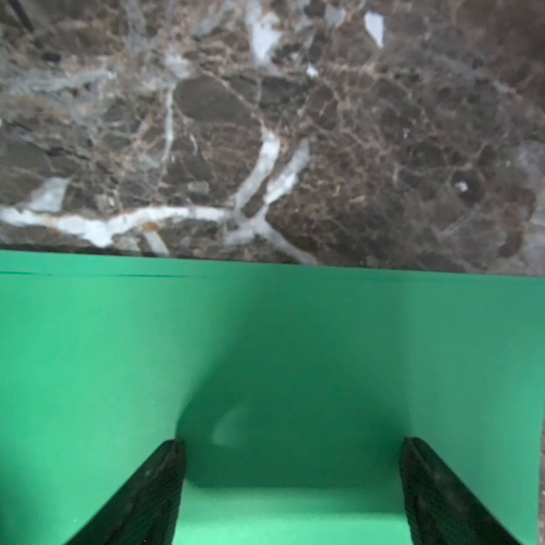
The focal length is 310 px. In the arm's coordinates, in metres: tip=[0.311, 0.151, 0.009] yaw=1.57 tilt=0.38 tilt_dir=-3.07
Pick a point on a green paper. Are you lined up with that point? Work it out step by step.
Green paper: pixel (36, 364)
Spot straight below the gripper: (288, 451)
Error right in the picture ~ -0.078 m
Error up in the picture ~ 0.026 m
Picture right, in the arm's axes = (cos(yaw), sin(yaw)) = (cos(1.57), sin(1.57)) = (0.001, 1.000)
Picture up, in the arm's axes = (-sin(yaw), cos(yaw)) = (-1.000, 0.001)
Move = error right * picture right + error up * picture up = -0.078 * (0.001, 1.000) + 0.026 * (-1.000, 0.001) = (-0.026, -0.078) m
New position = tip + move = (0.311, 0.151) + (-0.026, -0.078) = (0.285, 0.073) m
Length of the move = sqrt((-0.026)**2 + (-0.078)**2) = 0.082 m
Lined up (within 0.02 m)? 0.082 >= 0.02, so no
